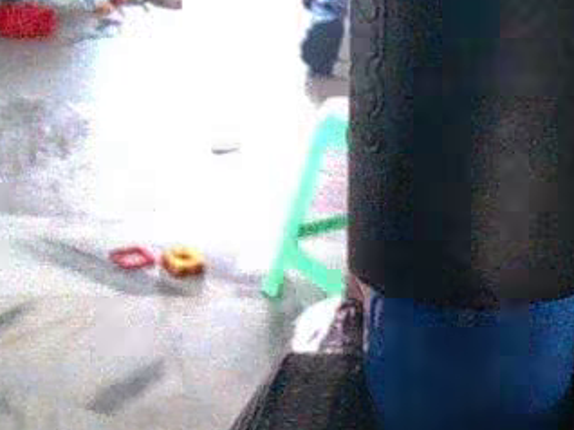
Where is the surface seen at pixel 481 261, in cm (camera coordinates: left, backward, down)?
(-1.6, -5.8, 0.4)

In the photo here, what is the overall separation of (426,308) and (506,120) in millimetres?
17

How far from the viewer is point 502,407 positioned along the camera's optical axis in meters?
0.062

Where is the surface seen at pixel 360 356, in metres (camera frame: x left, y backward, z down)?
(-0.007, -0.074, 0.015)

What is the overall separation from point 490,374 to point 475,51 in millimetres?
27

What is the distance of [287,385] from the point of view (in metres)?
0.071

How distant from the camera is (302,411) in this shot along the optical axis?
0.067 metres

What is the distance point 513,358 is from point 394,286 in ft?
0.040

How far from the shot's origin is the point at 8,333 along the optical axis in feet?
4.273

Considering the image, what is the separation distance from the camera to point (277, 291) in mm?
1473

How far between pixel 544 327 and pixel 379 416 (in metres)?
0.018

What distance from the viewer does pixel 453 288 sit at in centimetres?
5.9

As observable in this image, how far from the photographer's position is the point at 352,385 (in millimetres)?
70

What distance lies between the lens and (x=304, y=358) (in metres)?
0.075

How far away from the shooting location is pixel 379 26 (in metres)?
0.062

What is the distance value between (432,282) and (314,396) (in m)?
0.017

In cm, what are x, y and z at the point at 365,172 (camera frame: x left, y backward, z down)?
(-0.7, -6.4, -0.4)
